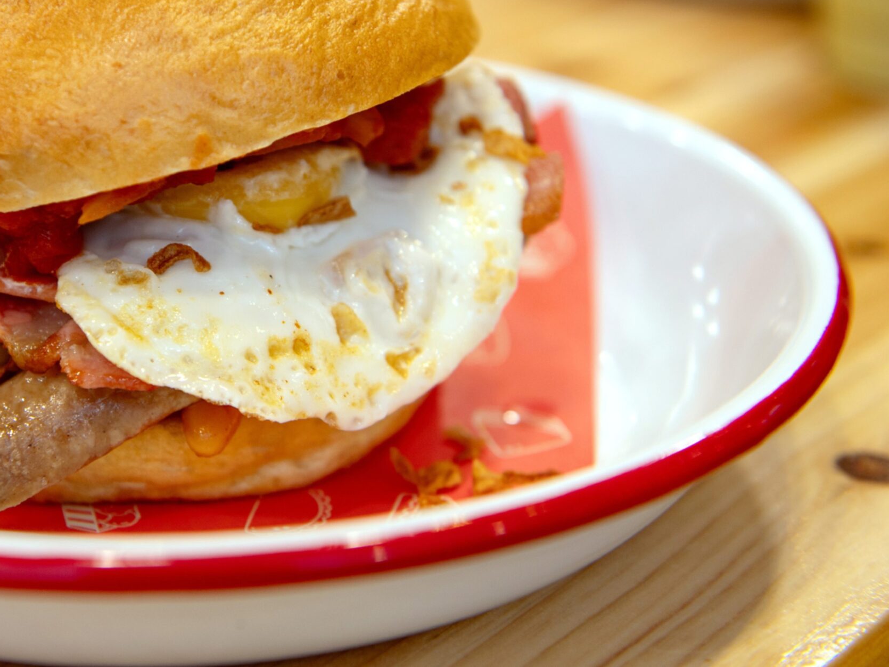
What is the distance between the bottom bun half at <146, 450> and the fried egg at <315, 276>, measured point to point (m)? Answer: around 0.046 m
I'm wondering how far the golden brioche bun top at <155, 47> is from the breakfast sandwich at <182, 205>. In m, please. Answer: around 0.035 m
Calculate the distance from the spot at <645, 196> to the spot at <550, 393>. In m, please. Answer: around 0.067 m
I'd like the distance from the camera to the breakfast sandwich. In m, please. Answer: around 0.307 m
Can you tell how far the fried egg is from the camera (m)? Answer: around 0.304 m
